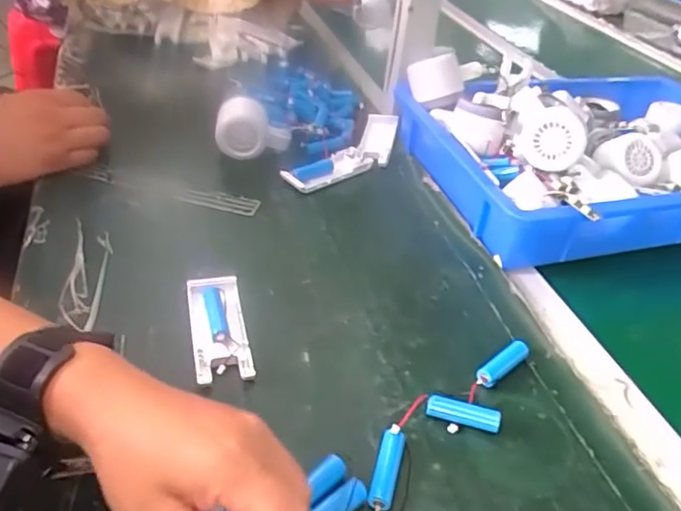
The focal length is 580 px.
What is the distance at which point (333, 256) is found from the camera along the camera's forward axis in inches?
21.14

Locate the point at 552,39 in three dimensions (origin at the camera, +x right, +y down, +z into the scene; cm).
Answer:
(55.0, -55.9, 145.1)

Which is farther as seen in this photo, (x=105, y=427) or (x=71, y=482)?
(x=71, y=482)

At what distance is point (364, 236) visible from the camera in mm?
565

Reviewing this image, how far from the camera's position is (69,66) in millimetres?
809

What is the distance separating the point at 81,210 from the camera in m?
0.554

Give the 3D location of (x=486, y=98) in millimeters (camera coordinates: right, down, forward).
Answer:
(157, -169, 604)

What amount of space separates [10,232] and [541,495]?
1.683 feet

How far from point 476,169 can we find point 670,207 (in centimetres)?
18.0

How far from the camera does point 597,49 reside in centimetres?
134.2

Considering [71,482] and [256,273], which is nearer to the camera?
[71,482]

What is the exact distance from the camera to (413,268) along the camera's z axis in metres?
0.531

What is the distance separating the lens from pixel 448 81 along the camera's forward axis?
65.7 centimetres

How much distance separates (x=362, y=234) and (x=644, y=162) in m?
0.297

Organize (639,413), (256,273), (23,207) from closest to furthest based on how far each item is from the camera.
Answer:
(639,413)
(256,273)
(23,207)

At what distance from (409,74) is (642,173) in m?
0.271

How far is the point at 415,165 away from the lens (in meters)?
0.647

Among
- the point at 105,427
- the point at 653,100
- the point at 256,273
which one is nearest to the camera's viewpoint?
the point at 105,427

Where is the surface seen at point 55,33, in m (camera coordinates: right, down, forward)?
(-0.806, -0.629, 1.626)

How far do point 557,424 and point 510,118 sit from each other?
0.309m

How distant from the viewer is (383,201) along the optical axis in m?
0.612

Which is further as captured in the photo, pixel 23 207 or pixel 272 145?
pixel 272 145

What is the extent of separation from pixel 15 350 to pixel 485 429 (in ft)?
0.950
